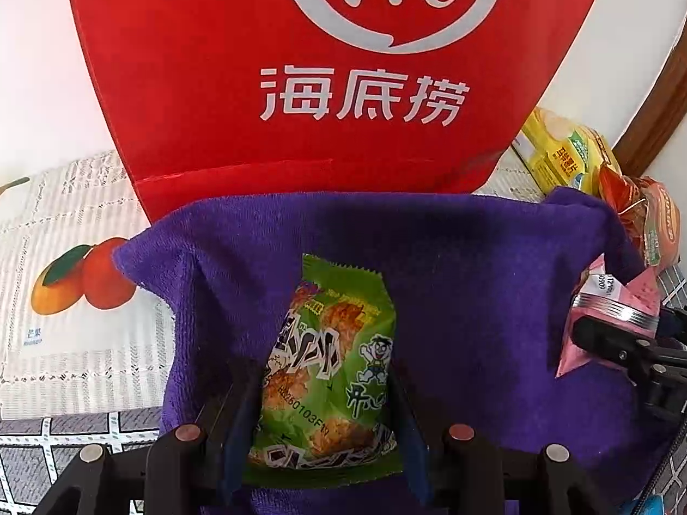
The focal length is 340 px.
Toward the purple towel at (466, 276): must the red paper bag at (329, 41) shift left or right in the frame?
right
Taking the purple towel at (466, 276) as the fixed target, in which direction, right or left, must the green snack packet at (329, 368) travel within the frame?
right
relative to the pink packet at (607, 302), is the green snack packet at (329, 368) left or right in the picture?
left
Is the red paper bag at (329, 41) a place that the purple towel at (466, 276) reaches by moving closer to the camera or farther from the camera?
closer
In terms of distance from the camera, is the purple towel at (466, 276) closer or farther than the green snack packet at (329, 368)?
farther
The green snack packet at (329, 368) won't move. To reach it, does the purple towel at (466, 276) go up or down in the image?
down
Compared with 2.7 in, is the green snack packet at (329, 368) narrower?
yes
